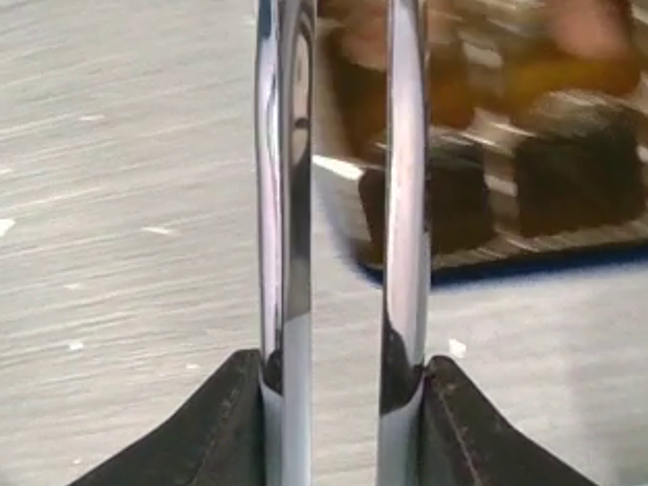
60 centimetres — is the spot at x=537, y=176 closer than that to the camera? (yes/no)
Yes
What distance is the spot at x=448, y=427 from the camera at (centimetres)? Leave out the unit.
10.5
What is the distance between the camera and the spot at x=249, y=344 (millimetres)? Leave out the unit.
370
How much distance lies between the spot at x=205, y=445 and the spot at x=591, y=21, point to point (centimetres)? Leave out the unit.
17.8
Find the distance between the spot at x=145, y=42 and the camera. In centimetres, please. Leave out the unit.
29.2
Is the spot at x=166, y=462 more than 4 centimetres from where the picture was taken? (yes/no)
Yes
